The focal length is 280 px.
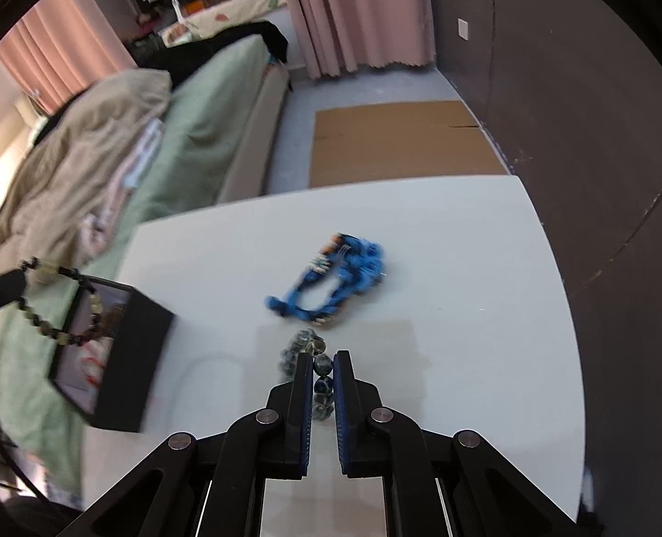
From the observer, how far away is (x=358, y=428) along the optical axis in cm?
7.4

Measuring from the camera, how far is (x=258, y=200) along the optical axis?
0.278 metres

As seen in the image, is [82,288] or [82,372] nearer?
[82,372]

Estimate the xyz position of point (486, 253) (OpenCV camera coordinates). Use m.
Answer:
(0.119, -0.013, 0.195)

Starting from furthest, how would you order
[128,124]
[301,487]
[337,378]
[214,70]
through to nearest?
1. [214,70]
2. [128,124]
3. [301,487]
4. [337,378]

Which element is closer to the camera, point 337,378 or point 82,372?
point 337,378

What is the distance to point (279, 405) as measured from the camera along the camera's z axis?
85 mm

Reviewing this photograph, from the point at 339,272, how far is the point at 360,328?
0.041 m

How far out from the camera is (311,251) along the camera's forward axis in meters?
0.232

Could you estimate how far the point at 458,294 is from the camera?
18.6 cm

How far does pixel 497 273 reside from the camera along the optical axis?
18.5 centimetres

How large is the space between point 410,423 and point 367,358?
0.107 meters

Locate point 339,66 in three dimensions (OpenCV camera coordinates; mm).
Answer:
(55, -1111, 1266)

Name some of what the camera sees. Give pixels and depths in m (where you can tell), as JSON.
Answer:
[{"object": "box", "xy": [131, 363], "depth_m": 0.178}, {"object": "white table", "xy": [454, 294], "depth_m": 0.186}, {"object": "grey bead bracelet", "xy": [290, 354]}, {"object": "blue braided bracelet", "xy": [335, 285]}]

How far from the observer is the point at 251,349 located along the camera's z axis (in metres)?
0.200

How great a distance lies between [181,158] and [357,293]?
17.23 inches

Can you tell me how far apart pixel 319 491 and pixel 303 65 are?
5.624 ft

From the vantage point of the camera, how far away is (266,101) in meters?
0.895
